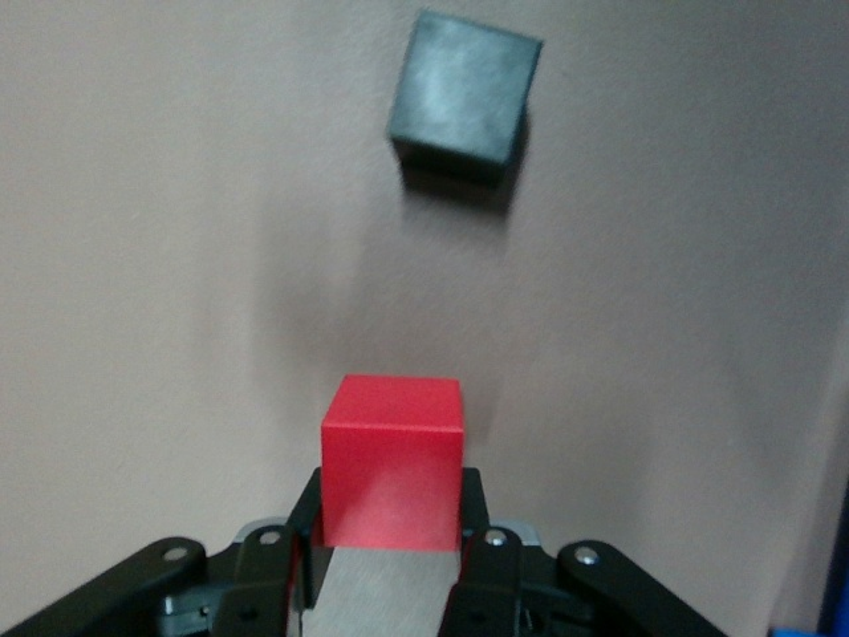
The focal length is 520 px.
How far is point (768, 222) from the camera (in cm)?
17.7
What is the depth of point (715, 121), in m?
0.175
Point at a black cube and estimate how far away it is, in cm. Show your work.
Pixel: (458, 112)
Edge pixels: (399, 84), (523, 114)
Apparent size = sqrt((523 - 399)^2 + (114 - 84)^2) = 128 px
True size ≈ 3.6 cm
Distance = focal length * true size / apparent size = 520 * 3.6 / 128 = 14.6 cm
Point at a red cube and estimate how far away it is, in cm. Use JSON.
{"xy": [390, 427], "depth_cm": 12.6}
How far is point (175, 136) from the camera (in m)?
0.188
